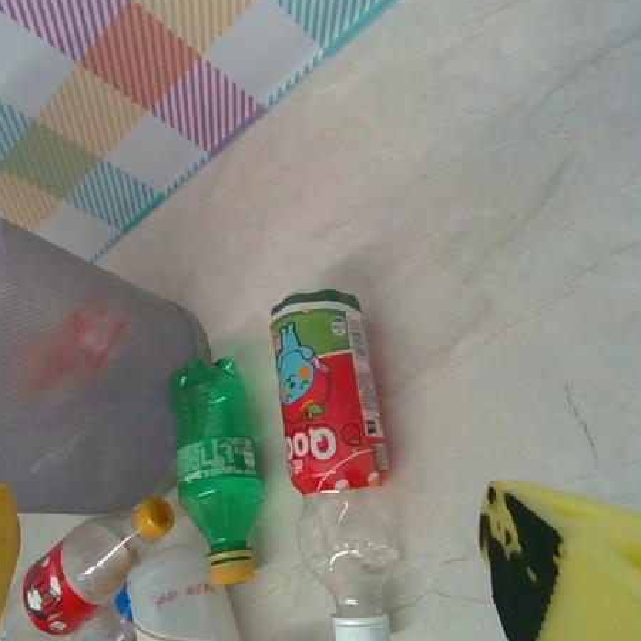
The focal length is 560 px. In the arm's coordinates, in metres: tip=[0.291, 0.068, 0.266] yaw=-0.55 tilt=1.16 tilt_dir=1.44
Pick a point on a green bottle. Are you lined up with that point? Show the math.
Green bottle: pixel (221, 490)
Going straight down, the gripper lands at: (632, 580)
Offset right in the image ≈ -0.219 m
Offset up in the image ≈ 0.066 m
Image right, in the arm's axes = (cos(yaw), sin(yaw)) = (cos(-0.55), sin(-0.55)) = (0.853, -0.523)
Image up, in the arm's axes = (-sin(yaw), cos(yaw)) = (0.523, 0.853)
Move = offset right × image right + offset up × image up = -0.219 × (0.853, -0.523) + 0.066 × (0.523, 0.853) = (-0.152, 0.171) m
Goal = tip + move = (0.291, 0.068) + (-0.152, 0.171) = (0.139, 0.239) m
Length of the move = √((-0.152)² + 0.171²) = 0.229 m
Lined up (within 0.02 m)? 0.229 ≥ 0.02, so no
